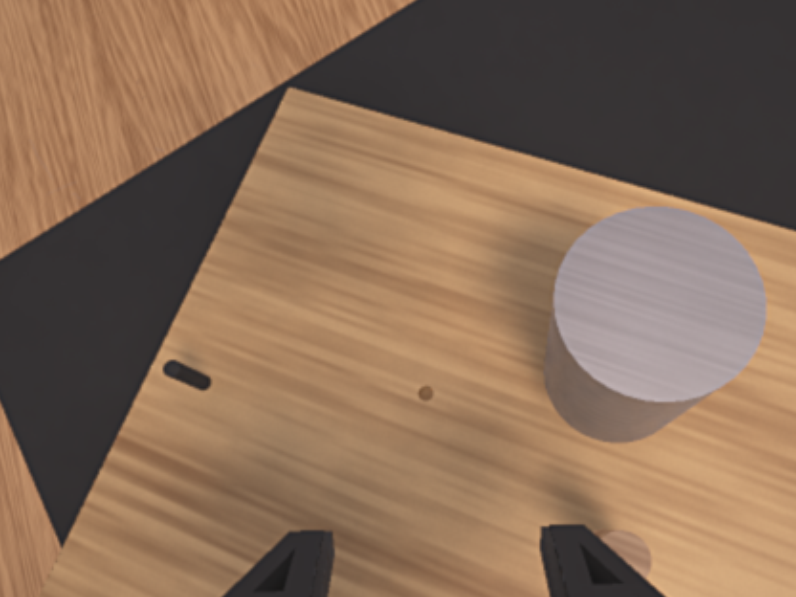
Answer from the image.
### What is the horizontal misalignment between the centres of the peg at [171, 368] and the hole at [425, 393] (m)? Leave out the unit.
0.069

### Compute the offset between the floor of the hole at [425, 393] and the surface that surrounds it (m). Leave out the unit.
0.004

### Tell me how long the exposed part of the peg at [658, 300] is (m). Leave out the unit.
0.066

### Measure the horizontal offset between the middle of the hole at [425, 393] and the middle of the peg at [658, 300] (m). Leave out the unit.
0.054

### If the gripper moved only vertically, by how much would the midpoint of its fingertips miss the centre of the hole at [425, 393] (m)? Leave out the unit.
0.042

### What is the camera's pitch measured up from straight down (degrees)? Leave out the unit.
21

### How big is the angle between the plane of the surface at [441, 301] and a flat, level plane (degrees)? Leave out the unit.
0

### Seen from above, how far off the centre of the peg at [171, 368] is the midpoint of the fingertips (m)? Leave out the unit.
0.094

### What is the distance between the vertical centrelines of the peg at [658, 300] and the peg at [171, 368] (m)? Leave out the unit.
0.122

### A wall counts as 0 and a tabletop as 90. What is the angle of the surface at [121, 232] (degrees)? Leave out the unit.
90

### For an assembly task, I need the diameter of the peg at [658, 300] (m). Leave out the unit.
0.039

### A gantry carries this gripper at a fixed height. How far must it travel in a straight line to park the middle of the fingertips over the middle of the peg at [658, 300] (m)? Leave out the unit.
0.059

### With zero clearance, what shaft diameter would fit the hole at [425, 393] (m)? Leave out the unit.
0.004

